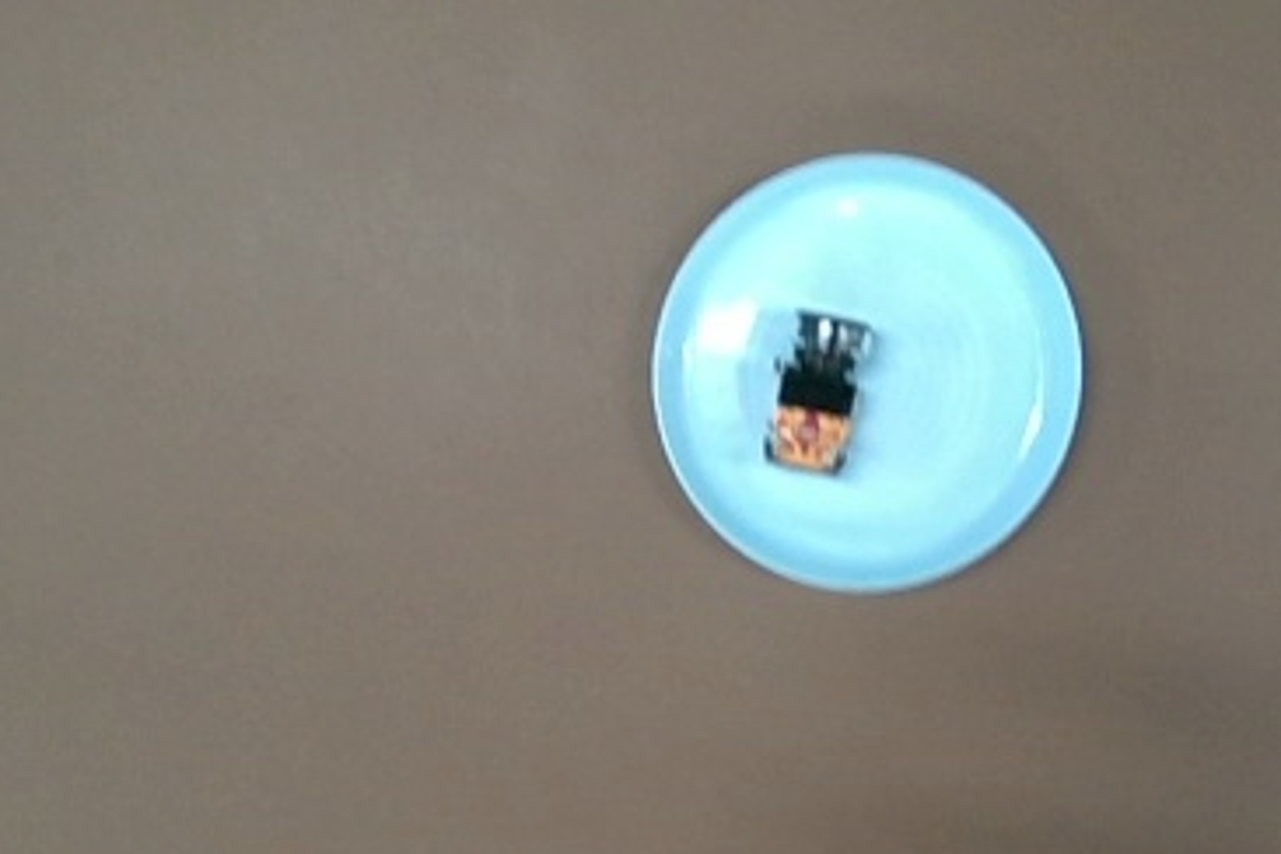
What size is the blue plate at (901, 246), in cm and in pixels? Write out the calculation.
Physical span ≈ 18.9 cm
Edge pixels: (869, 155), (869, 589)
Span in the image = 589 - 155 = 434 px
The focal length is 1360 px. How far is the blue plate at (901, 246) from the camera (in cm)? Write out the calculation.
Distance from the camera = focal length · physical span / span in the image = 1360 · 18.9 / 434 = 59.2 cm
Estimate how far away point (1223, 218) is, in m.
0.590
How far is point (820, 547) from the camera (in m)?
0.614
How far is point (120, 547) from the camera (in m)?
0.647
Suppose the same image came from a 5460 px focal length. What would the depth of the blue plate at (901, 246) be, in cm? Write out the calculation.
Distance from the camera = focal length · physical span / span in the image = 5460 · 18.9 / 434 = 237.8 cm
